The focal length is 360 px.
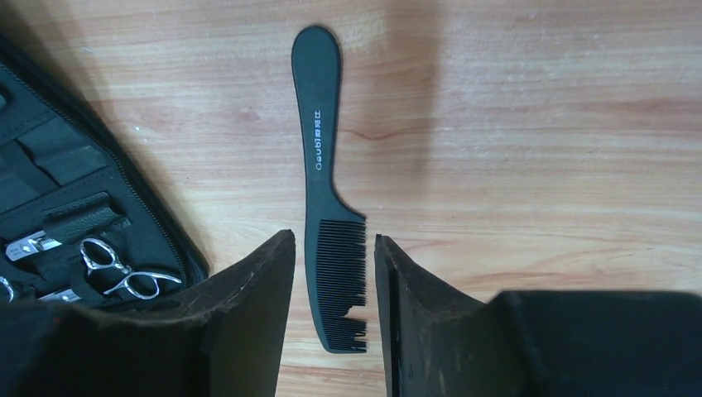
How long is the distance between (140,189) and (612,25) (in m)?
0.23

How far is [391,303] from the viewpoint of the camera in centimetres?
8.2

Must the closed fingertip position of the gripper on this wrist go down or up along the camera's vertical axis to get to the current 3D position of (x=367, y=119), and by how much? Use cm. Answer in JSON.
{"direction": "up", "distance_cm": 5.3}

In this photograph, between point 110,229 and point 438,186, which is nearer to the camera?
point 438,186

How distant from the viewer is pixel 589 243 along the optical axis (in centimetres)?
17.8

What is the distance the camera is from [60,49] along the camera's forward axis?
0.17m

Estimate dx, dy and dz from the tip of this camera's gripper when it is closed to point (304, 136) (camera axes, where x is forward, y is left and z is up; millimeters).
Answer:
(21, 15, 47)

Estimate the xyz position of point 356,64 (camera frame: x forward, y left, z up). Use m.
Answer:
(0.151, -0.004, 0.056)

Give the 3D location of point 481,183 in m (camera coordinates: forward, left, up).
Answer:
(0.170, -0.064, 0.006)

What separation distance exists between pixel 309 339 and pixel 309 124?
0.16 metres

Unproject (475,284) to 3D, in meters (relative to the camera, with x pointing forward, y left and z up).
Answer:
(0.202, -0.073, -0.050)

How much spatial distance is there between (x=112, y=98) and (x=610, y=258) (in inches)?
10.46

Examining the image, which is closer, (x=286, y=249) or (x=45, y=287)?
(x=286, y=249)

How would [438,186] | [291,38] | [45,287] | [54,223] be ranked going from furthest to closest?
[45,287]
[54,223]
[438,186]
[291,38]

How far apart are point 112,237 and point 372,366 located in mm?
193

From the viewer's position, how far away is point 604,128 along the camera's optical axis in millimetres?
149

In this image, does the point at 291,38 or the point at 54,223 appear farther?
the point at 54,223

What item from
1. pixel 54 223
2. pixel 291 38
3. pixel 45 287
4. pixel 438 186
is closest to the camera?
pixel 291 38

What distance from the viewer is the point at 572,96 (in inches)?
5.69

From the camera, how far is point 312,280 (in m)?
0.22

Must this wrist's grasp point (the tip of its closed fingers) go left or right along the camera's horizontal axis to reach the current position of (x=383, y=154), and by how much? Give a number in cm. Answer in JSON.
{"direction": "right", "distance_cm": 2.3}

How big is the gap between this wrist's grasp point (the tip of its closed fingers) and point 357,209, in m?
0.04

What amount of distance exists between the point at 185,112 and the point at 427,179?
0.12 m

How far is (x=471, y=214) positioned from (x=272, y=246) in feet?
0.34

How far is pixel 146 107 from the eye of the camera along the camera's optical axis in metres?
0.18

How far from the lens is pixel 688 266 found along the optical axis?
0.18m

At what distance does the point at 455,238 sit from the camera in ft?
0.62
